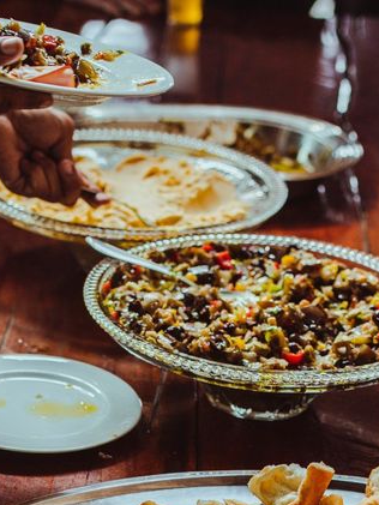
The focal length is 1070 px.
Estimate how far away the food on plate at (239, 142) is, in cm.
237.9
